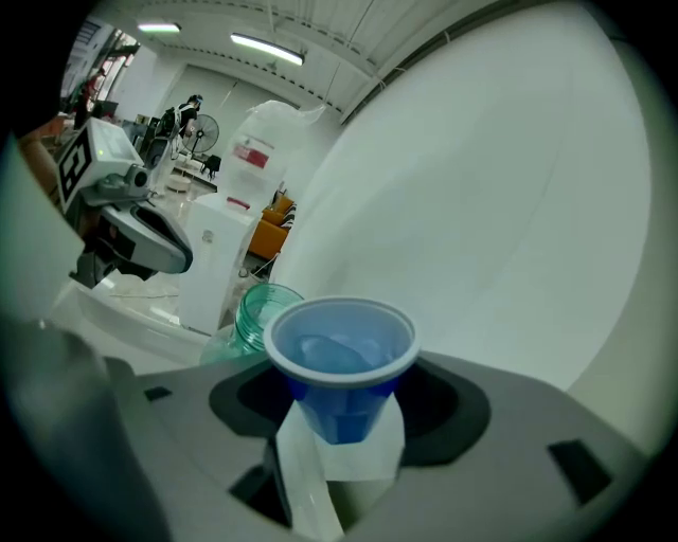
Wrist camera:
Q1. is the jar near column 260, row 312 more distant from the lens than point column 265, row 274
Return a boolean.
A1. false

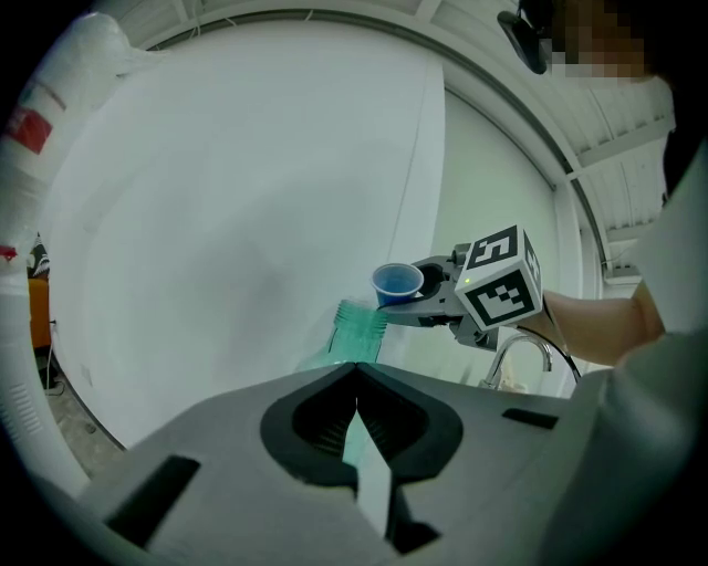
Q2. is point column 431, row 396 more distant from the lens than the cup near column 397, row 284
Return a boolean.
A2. false

